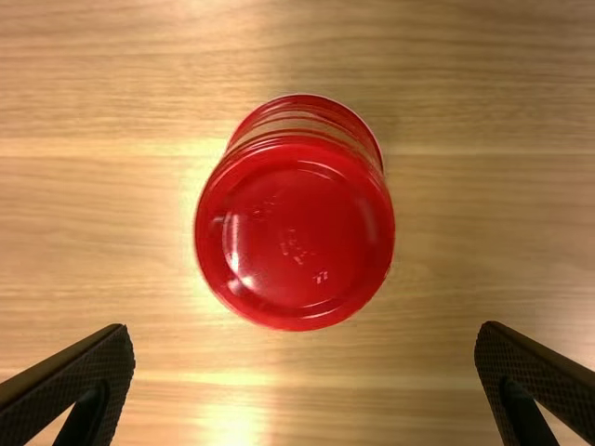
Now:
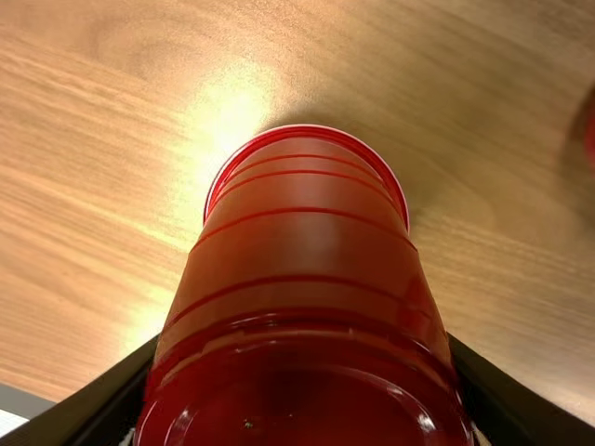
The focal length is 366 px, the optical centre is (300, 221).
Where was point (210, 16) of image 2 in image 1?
[7, 218]
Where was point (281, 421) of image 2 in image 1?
moved
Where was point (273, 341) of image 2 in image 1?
moved
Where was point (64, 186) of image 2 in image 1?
out of view
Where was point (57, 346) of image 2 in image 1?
out of view
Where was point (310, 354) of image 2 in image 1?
moved
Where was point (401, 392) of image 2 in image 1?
moved
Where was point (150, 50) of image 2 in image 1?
out of view
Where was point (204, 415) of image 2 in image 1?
moved
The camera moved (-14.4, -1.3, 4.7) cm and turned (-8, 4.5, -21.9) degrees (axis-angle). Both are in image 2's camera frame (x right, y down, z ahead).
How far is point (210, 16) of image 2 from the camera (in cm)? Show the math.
Same point in image 1: (7, 218)
Lens distortion: small
Without the rotation = (7, 218) rotated by (8, -4.5, 21.9) degrees = (-19, 38)
Shift in x = -19 - 210 = -229 px
Pixels from centre = -19 - 300 = -319 px
Depth = (focal length × move right - pixels from centre × move ahead) / shift = (366 × (-14.4) - (-319) × 4.7) / (-229) = (-5270.4 - (-1499.3)) / (-229) = -3771.1 / (-229) = 16.5 cm
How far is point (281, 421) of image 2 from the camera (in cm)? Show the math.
Same point in image 1: it moved, so can't triangulate
Estimated depth ≈ 6.8 cm
